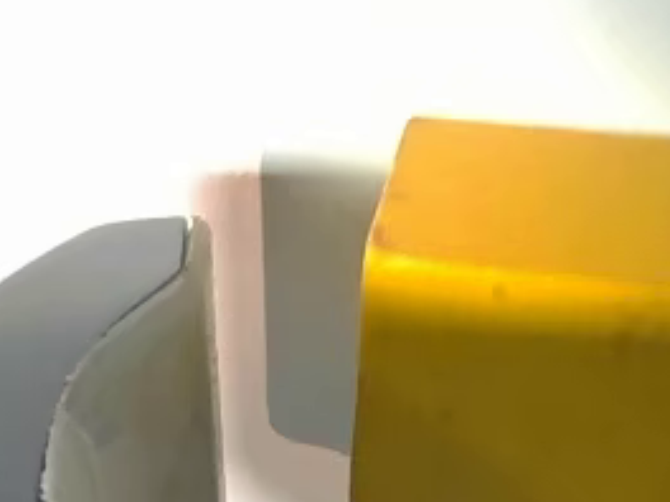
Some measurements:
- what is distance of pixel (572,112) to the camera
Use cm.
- ~13.9cm.
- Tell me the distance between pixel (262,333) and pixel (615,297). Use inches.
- ~3.0in.
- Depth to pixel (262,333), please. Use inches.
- ~6.6in.
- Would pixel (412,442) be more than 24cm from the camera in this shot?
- No.
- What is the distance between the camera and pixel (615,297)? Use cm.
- ~10.2cm.
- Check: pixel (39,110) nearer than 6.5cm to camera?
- No.
